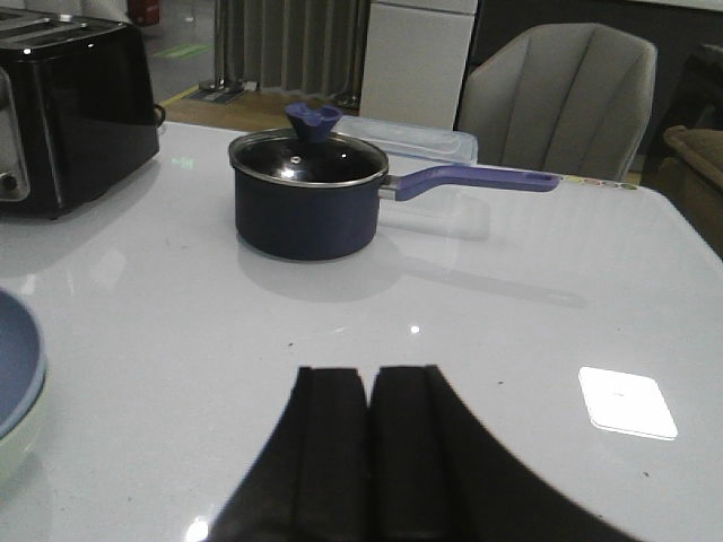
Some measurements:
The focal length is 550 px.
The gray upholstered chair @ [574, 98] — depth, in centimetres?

~146.4 cm

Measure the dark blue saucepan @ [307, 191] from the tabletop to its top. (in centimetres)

~13.6 cm

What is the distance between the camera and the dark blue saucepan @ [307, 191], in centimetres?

~53.8 cm

